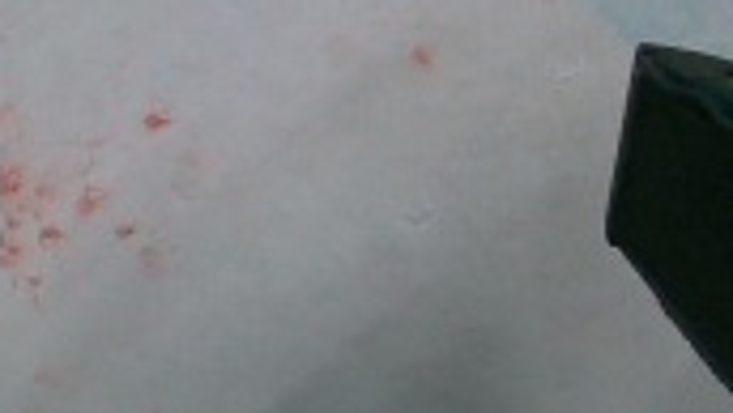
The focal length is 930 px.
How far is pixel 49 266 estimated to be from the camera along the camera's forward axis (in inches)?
5.62

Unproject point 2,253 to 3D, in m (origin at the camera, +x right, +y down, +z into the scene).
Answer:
(-0.059, 0.008, 0.145)

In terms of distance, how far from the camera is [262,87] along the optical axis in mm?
155

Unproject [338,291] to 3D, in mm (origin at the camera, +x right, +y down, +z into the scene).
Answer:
(-4, 12, 135)

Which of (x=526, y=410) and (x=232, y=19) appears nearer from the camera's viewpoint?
(x=526, y=410)

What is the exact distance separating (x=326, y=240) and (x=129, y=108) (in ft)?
0.145

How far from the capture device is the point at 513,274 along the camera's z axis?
0.133 meters

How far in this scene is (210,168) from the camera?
0.486 ft

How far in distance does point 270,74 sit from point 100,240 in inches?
1.57

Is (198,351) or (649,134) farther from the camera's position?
(198,351)

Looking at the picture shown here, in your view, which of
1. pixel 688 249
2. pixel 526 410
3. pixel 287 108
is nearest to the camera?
pixel 688 249

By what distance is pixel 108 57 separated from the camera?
0.162 m

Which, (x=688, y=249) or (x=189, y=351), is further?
(x=189, y=351)

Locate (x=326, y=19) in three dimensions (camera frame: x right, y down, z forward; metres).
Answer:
(-0.007, -0.033, 0.160)

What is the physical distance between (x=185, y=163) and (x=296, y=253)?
2.6cm

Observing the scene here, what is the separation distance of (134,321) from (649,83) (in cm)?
8.0

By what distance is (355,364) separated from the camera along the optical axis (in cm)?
13.0

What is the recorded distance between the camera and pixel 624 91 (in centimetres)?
14.6

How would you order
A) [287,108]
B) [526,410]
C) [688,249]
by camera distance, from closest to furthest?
1. [688,249]
2. [526,410]
3. [287,108]

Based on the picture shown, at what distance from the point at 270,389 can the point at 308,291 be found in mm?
15

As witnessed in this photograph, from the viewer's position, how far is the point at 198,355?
5.23 inches

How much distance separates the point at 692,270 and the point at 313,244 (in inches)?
2.29

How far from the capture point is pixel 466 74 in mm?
151
